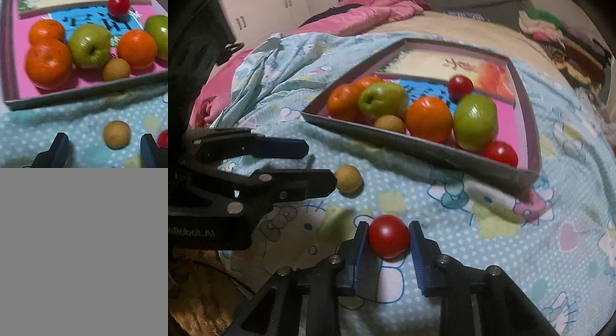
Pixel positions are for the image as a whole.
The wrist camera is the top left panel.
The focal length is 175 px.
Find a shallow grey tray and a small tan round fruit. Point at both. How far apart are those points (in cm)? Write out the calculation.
Shallow grey tray: pixel (7, 40), depth ≈ 15.9 cm
Small tan round fruit: pixel (116, 139), depth ≈ 13.7 cm
Gap across the image ≈ 14.6 cm
Depth gap = 15.9 - 13.7 = 2.2 cm
Distance = sqrt(gap across the image^2 + depth gap^2) = sqrt(14.6^2 + 2.2^2) = 14.8 cm
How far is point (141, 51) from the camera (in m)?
0.157
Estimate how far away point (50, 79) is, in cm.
12.7
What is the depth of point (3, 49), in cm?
13.8
